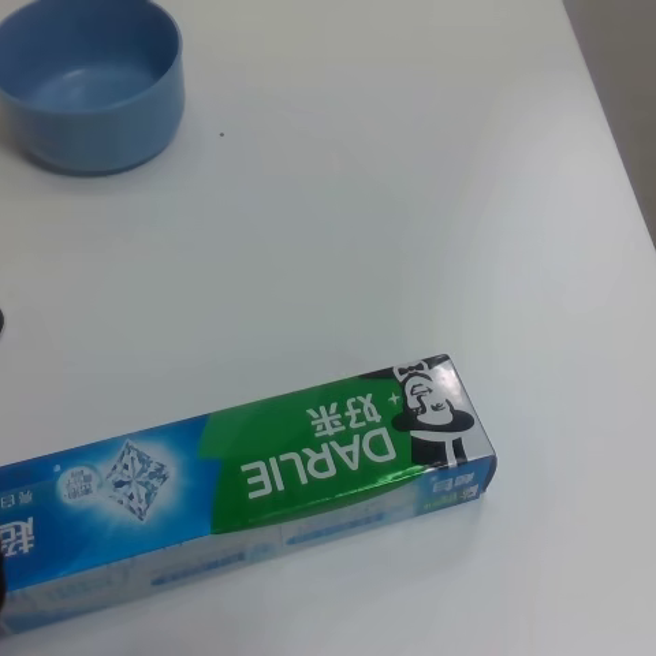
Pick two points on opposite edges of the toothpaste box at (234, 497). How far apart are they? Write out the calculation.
Actual size ≈ 6.3 cm
Opposite edges: (211, 412), (253, 562)
Size in the image = √((253 − 211)² + (562 − 412)²) = 156 px
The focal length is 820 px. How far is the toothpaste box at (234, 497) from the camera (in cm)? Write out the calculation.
Distance = focal length × actual size ÷ size in the image = 820 × 6.3 ÷ 156 = 33.1 cm
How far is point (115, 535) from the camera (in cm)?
30.5
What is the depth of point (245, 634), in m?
0.327
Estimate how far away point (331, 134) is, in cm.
52.3
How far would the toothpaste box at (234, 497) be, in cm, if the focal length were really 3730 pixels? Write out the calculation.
Distance = focal length × actual size ÷ size in the image = 3730 × 6.3 ÷ 156 = 150.6 cm
